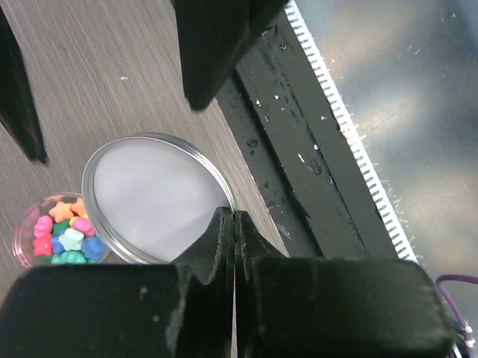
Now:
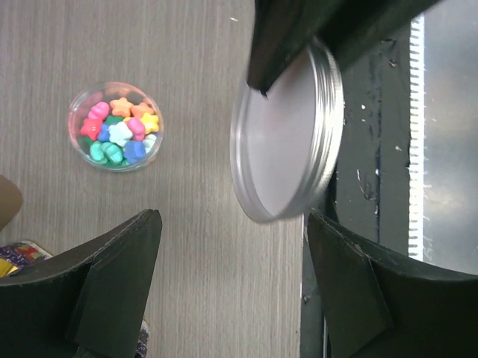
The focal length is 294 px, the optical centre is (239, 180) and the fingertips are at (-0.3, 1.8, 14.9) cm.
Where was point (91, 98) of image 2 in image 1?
[30, 219]
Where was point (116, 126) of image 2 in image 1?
[64, 235]
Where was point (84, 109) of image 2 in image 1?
[28, 231]
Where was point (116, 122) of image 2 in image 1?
[63, 230]
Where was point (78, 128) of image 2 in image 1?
[29, 252]
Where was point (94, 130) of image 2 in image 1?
[47, 246]
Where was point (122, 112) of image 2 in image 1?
[64, 216]
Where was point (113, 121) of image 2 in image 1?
[60, 229]
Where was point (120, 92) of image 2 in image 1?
[55, 199]
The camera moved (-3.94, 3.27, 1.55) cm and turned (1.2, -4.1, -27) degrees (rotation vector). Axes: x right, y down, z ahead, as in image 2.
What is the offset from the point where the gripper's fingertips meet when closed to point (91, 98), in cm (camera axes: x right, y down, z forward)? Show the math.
Match in image 1: (30, 219)
Lens distortion: small
With the camera's turn undone = (30, 219) rotated by (-1.2, 4.1, 27) degrees = (63, 133)
Disparity in y = 133 - 98 = 35 px
Pixels from centre = 133 - 180 = -47 px
Depth = (focal length * move down - pixels from centre * move ahead) / disparity = (294 * 3.27 - (-47) * 1.55) / 35 = (961.38 - (-72.85)) / 35 = 1034.23 / 35 = 29.5 cm
Right of the camera ~ -15.1 cm
Down from the camera ~ -8.3 cm
Offset = (right, down, depth) - fingertips = (-15.1, -8.3, 29.5) - (-0.3, 1.8, 14.9) = (-14.8, -10.1, 14.6) cm
Would the fingertips close on that exact spot? no
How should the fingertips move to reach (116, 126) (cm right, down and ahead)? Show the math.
Match in image 1: (64, 235)
Lens distortion: small
With the camera's turn undone = (64, 235) rotated by (-1.2, 4.1, 27) degrees = (84, 161)
Disparity in y = 161 - 126 = 35 px
Pixels from centre = 161 - 180 = -19 px
Depth = (focal length * move down - pixels from centre * move ahead) / disparity = (294 * 3.27 - (-19) * 1.55) / 35 = (961.38 - (-29.45)) / 35 = 990.83 / 35 = 28.3 cm
Right of the camera ~ -12.0 cm
Down from the camera ~ -5.3 cm
Offset = (right, down, depth) - fingertips = (-12.0, -5.3, 28.3) - (-0.3, 1.8, 14.9) = (-11.7, -7.1, 13.4) cm
Would the fingertips close on that exact spot? no
